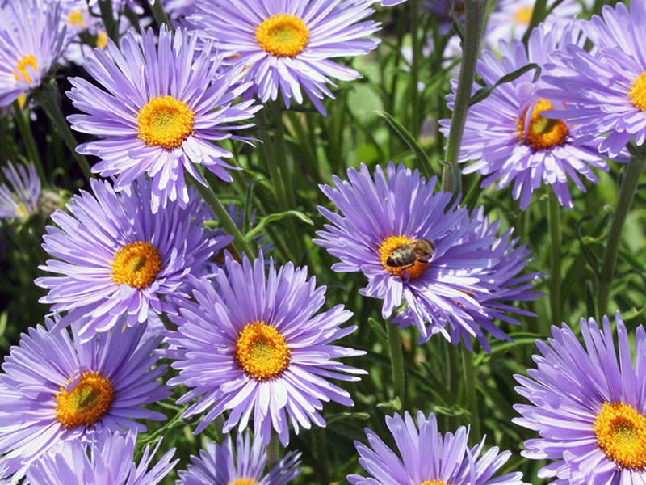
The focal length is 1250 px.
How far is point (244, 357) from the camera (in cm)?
29.2
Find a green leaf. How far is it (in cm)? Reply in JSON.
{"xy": [504, 81], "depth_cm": 29.4}
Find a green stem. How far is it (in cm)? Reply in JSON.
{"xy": [554, 259], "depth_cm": 36.9}
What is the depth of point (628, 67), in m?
0.305
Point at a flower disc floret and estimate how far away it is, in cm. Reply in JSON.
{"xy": [262, 351], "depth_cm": 29.5}
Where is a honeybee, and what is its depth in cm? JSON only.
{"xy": [411, 254], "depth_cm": 28.9}
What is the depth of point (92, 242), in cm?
30.6
